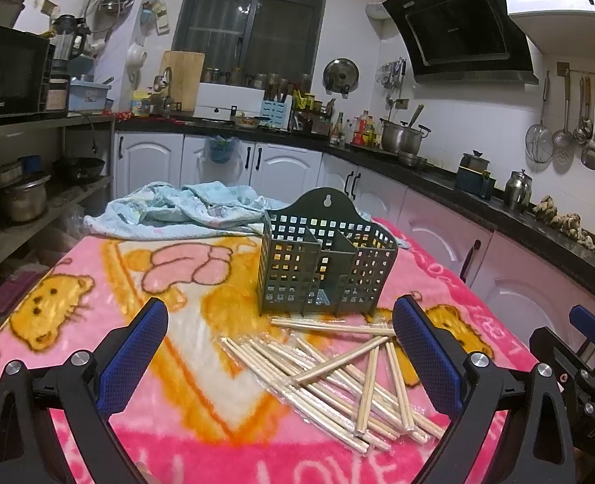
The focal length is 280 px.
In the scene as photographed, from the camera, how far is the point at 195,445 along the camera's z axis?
0.168 m

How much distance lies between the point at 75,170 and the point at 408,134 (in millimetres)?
1697

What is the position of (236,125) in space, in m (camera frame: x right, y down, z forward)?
(-0.405, -0.787, 1.719)

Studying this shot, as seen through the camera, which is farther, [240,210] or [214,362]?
[240,210]

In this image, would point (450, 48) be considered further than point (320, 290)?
Yes

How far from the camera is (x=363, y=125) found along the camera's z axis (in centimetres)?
173.0

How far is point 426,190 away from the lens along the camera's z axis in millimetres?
773

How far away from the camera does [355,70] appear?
185.5cm

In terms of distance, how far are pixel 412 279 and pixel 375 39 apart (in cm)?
225.1

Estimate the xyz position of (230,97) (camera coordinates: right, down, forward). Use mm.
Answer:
(-487, -1072, 1796)

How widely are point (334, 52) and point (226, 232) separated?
201.1 cm

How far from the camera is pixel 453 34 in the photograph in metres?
0.926

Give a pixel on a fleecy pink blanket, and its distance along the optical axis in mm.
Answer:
[67,335], 215 mm

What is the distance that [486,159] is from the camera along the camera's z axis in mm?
1064

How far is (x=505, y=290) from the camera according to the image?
50.1 cm

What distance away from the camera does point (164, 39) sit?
4.763 ft

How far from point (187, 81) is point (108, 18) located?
0.799m
